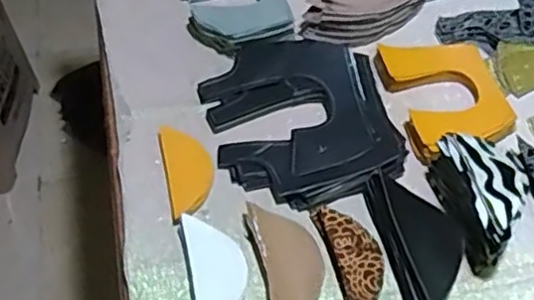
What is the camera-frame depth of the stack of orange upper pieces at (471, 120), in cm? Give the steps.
Edges: (379, 45), (432, 160)
Real span parallel to the image plane ≈ 14.5 cm
Span in the image = √((432 - 379)² + (160 - 45)²) = 127 px
Focal length ≈ 660 px
Depth = focal length × real span / span in the image = 660 × 14.5 / 127 = 75.4 cm
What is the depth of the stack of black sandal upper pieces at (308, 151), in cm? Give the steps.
Edges: (211, 129), (398, 131)
Real span parallel to the image plane ≈ 20.3 cm
Span in the image = √((398 - 211)² + (131 - 129)²) = 187 px
Depth = focal length × real span / span in the image = 660 × 20.3 / 187 = 71.6 cm
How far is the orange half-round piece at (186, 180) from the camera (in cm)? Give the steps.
Edges: (162, 126), (179, 221)
Real span parallel to the image plane ≈ 9.9 cm
Span in the image = √((179 - 162)² + (221 - 126)²) = 97 px
Depth = focal length × real span / span in the image = 660 × 9.9 / 97 = 67.4 cm
